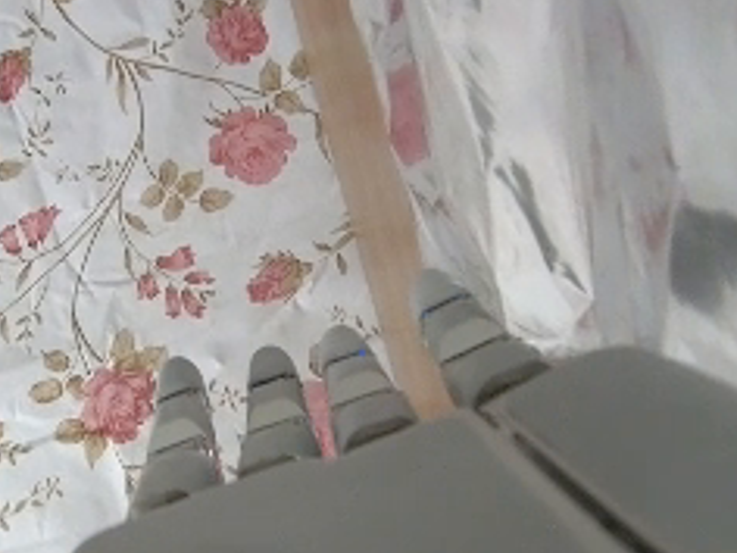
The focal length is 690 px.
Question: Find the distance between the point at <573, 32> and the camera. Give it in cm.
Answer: 17.3 centimetres

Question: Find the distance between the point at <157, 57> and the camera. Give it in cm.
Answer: 54.6 centimetres

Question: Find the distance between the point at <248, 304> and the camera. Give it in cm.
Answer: 52.2 centimetres

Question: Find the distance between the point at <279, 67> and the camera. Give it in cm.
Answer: 55.5 centimetres

